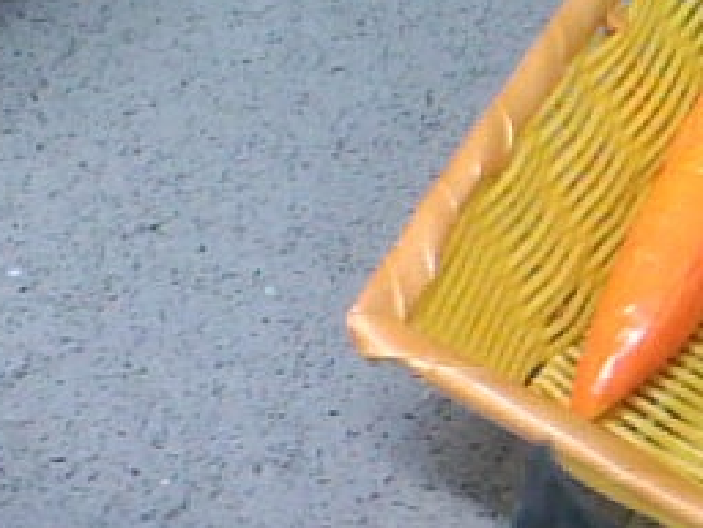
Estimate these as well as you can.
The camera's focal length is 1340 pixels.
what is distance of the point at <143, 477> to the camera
368 mm.
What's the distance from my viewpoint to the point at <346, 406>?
386 mm.
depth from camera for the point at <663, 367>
387 mm.
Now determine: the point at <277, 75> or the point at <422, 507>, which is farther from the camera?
The point at <277, 75>.
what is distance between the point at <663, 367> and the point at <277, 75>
166 mm.
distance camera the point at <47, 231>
421 mm.
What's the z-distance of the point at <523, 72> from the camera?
379 mm.
